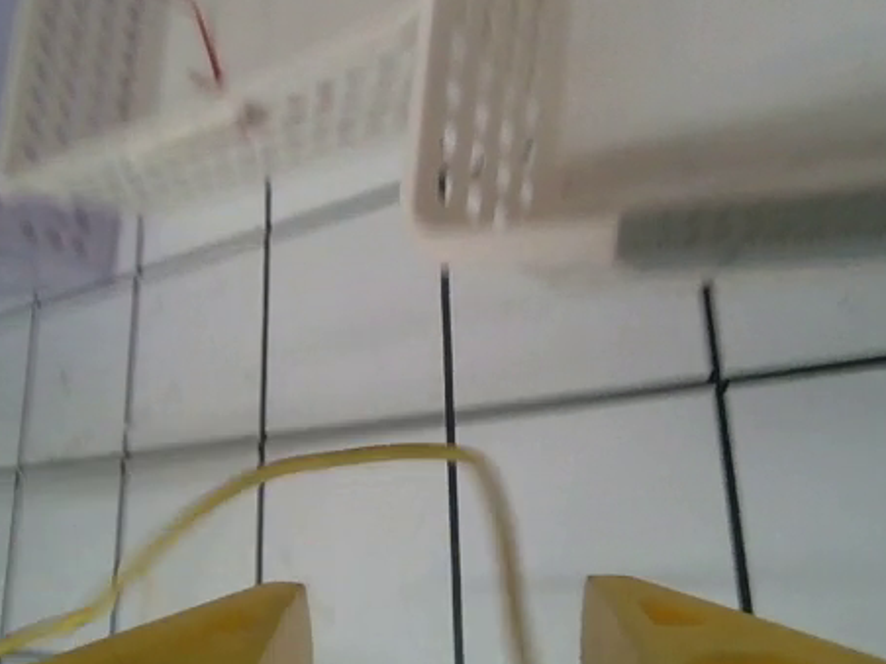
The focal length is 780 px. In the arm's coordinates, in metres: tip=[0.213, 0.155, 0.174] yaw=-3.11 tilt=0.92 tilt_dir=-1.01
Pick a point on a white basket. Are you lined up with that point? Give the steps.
White basket: at (73, 79)
Where the gripper would land if lowered straight down: (761, 579)
Error right in the picture ≈ -0.294 m
Error up in the picture ≈ 0.253 m
Picture right, in the arm's axes = (cos(yaw), sin(yaw)) = (cos(-3.11), sin(-3.11)) = (-1.000, -0.032)
Picture up, in the arm's axes = (-sin(yaw), cos(yaw)) = (0.032, -1.000)
Move = error right × picture right + error up × picture up = -0.294 × (-1.000, -0.032) + 0.253 × (0.032, -1.000) = (0.302, -0.244) m
Goal = tip + move = (0.213, 0.155) + (0.302, -0.244) = (0.515, -0.089) m
Length of the move = √(0.302² + (-0.244)²) = 0.388 m
Lined up (within 0.02 m)? 0.388 ≥ 0.02, so no
